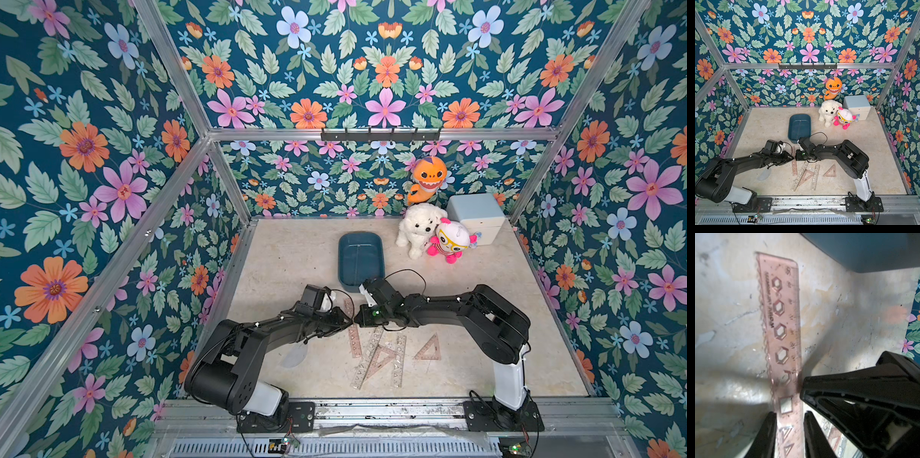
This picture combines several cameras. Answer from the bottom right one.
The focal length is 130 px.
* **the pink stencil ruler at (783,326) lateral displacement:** left by 0.6 cm
